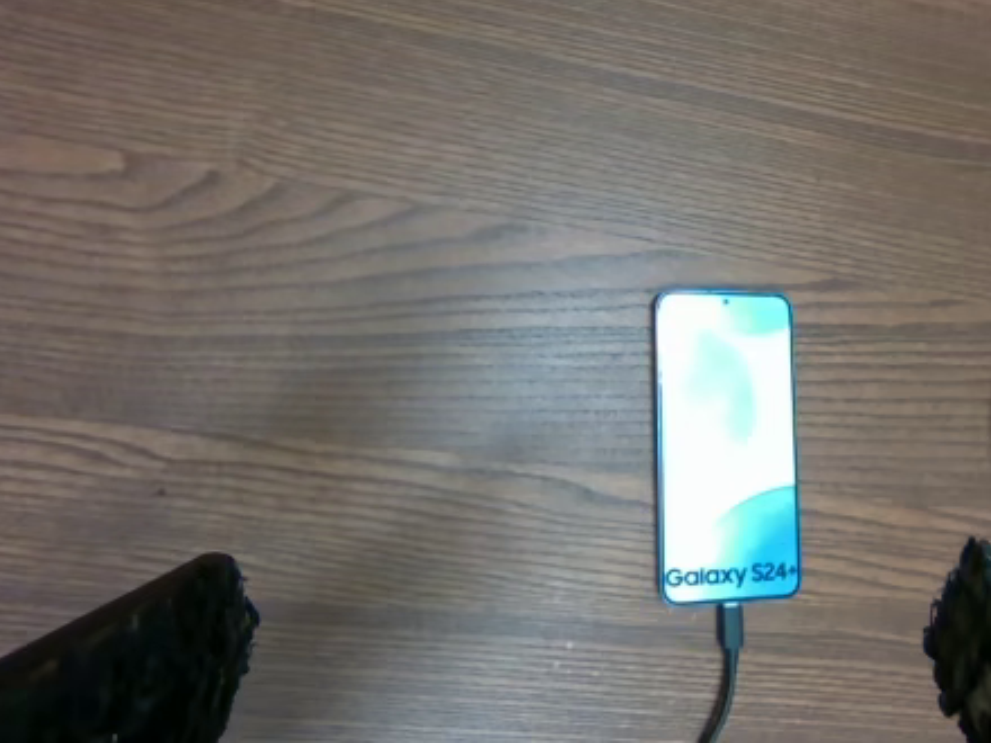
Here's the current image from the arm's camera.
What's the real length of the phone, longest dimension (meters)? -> 0.155 m
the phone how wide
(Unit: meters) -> 0.072 m
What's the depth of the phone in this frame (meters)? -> 0.368 m
